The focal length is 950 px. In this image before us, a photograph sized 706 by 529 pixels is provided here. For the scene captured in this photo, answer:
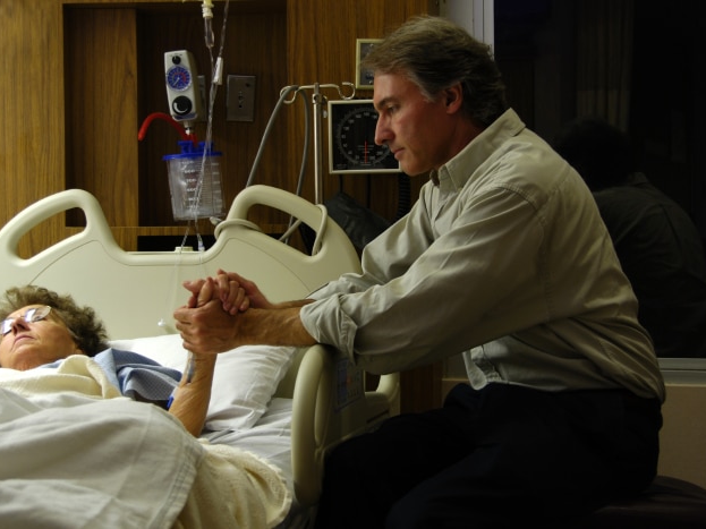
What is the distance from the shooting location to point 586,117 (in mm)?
3222

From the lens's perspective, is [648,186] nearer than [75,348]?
No

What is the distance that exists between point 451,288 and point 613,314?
343mm

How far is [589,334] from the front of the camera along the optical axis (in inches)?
69.8

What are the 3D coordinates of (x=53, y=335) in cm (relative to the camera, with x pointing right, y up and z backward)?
(-73, -17, -228)

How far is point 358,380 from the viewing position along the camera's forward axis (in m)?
2.12

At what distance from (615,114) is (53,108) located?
1883 millimetres

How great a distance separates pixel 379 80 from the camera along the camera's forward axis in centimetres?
201

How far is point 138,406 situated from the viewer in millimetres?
1434

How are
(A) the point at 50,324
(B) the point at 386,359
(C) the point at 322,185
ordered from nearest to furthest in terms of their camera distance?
(B) the point at 386,359, (A) the point at 50,324, (C) the point at 322,185

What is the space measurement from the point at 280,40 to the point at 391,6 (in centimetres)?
53

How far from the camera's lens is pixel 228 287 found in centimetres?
187

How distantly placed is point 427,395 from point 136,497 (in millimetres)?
1798

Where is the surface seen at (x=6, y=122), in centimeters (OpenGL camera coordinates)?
(-116, 47, -314)

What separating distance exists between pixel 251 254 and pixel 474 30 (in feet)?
4.02

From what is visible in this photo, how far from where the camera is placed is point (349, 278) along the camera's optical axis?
2.12 m

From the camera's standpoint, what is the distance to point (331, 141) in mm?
2923

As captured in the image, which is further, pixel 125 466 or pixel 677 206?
pixel 677 206

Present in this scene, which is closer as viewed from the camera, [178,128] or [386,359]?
[386,359]

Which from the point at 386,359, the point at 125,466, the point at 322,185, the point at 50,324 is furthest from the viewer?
the point at 322,185

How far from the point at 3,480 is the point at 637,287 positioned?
7.83 feet

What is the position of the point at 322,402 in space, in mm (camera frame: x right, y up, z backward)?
(-58, -260, -1779)

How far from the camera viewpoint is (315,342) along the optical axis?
5.87 feet
